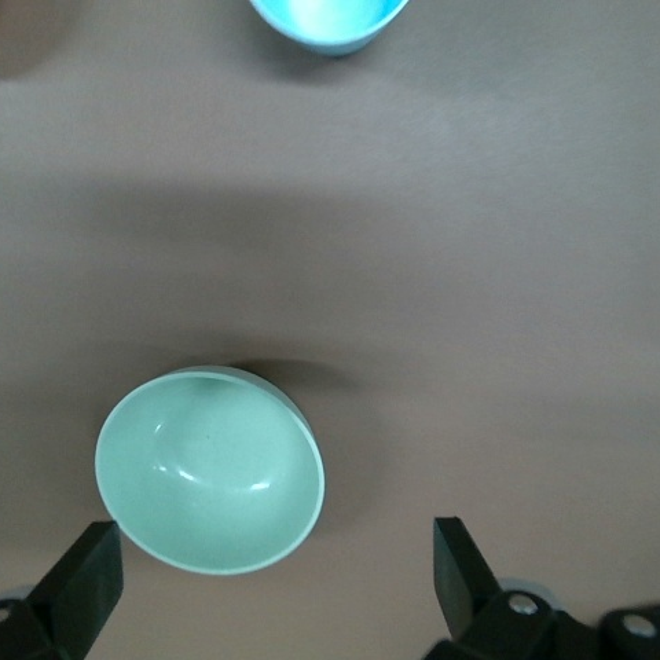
> how much do we translate the arm in the plane at right angles to the fingers to target the blue bowl at (327, 26)
1.9 centimeters to the right and 20.5 centimeters up.
> What is the current distance between the fingertips and the green bowl at (211, 481)?
About 21.5 centimeters.
> In the direction the gripper is pointing, how far off is the blue bowl at (327, 26)?
13.7 centimeters forward.
